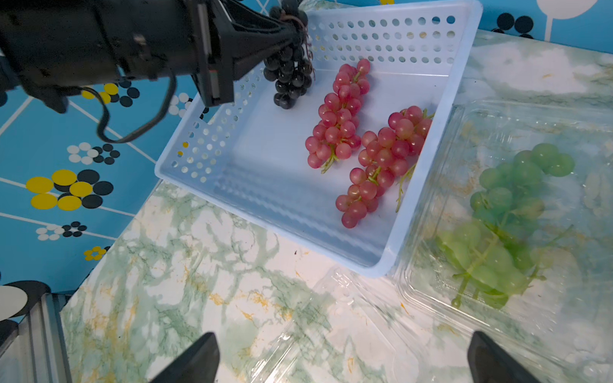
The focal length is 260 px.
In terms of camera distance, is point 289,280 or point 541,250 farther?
point 289,280

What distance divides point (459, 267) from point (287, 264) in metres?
0.18

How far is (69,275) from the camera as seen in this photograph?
0.55 metres

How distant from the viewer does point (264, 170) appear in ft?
1.24

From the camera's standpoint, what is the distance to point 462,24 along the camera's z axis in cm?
24.2

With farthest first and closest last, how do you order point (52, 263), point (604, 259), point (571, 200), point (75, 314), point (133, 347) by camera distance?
point (52, 263)
point (75, 314)
point (133, 347)
point (571, 200)
point (604, 259)

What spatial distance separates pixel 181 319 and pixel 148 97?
14.23 inches

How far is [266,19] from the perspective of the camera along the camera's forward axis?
0.28 m

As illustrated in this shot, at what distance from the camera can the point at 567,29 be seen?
0.840ft

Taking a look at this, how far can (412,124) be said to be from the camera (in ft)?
0.83

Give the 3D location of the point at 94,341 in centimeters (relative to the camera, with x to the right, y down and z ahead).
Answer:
(-31.5, 21.1, 41.8)

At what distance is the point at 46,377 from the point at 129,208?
269mm

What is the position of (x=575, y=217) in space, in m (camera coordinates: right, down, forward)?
(0.231, 0.021, 0.193)

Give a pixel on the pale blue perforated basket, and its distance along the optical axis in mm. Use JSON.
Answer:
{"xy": [372, 36], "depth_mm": 310}

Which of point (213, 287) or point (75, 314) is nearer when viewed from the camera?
point (213, 287)

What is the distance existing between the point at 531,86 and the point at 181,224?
492 millimetres

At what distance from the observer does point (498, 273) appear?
0.592 feet

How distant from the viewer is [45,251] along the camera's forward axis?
0.51 metres
